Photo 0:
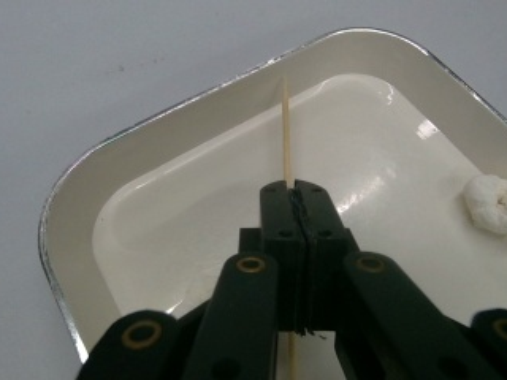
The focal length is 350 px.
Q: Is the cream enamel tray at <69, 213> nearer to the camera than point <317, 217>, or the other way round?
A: Point <317, 217>
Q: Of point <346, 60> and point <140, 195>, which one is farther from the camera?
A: Point <346, 60>
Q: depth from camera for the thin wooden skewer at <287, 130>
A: 13.4cm
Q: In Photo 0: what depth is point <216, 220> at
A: 11.9cm
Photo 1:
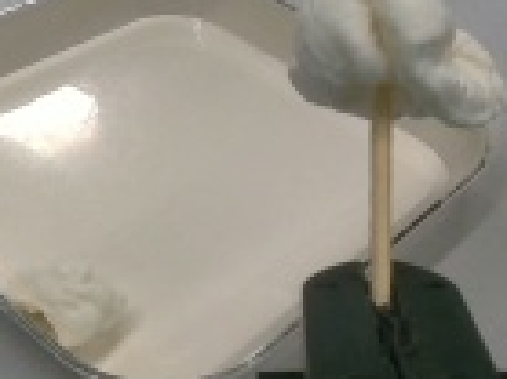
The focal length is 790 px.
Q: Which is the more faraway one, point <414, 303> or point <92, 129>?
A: Point <92, 129>
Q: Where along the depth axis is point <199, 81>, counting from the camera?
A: 27.6cm
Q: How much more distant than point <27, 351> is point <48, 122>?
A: 6.4cm
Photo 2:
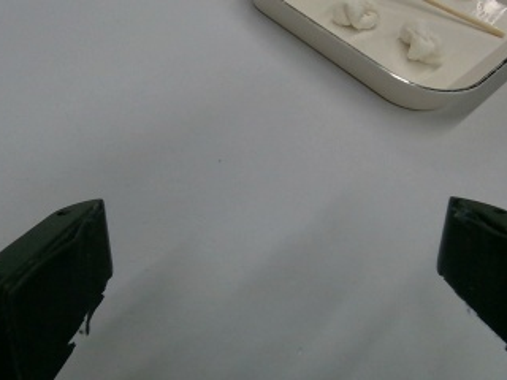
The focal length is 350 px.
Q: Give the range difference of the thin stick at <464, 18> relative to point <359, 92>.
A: 4.2cm
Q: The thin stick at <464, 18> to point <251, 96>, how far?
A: 15.6cm
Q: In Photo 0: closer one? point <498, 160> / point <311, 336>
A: Point <311, 336>
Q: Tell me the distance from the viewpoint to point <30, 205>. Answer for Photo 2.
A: 12.8cm
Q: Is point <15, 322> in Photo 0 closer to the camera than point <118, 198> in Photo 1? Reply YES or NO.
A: YES
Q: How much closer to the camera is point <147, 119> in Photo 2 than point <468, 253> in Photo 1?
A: 6.9cm
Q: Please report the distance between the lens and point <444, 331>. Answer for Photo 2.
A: 11.9cm
